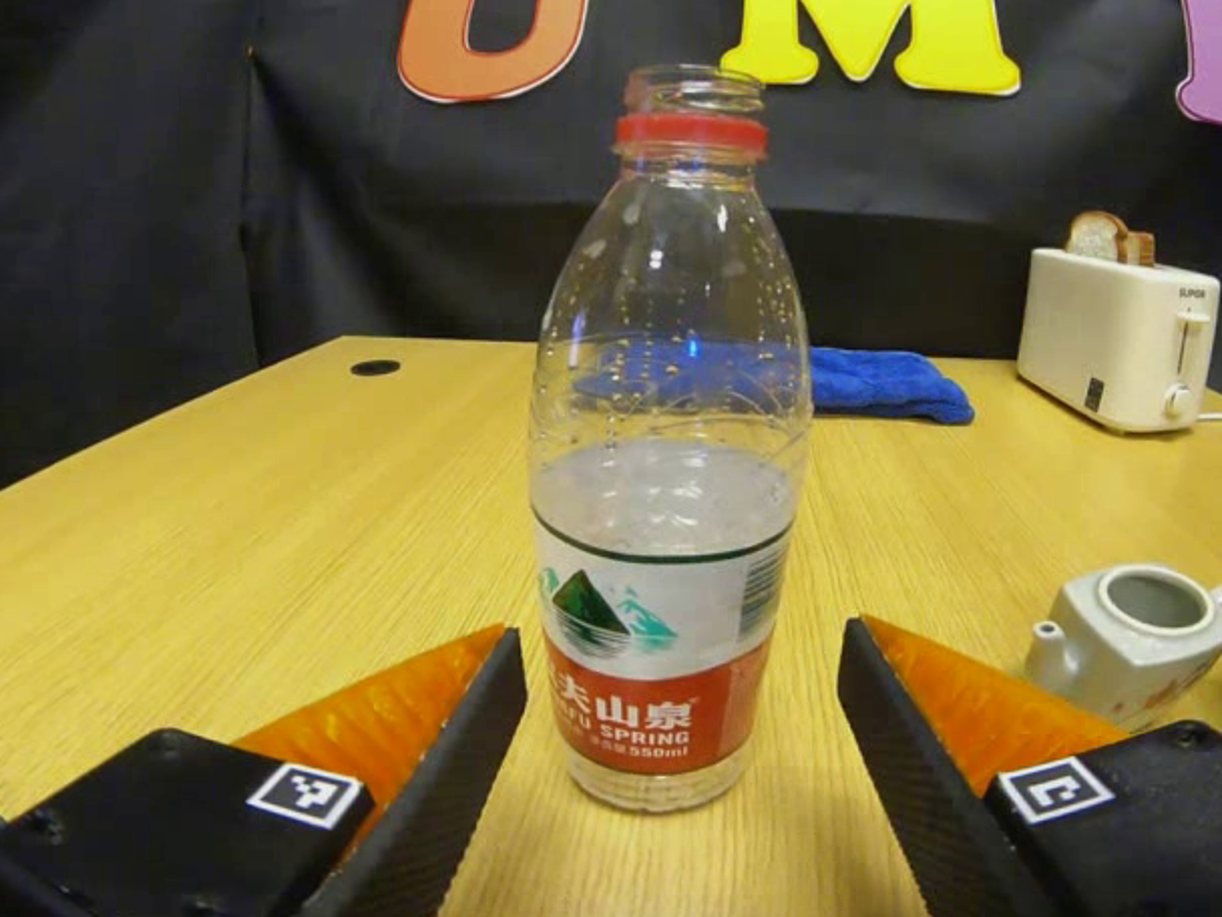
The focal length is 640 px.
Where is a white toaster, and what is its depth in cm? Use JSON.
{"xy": [1120, 316], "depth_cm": 42.8}
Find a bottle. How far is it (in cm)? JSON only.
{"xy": [672, 350], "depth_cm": 10.9}
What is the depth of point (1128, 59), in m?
0.531
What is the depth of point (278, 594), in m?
0.237
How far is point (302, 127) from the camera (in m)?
0.679
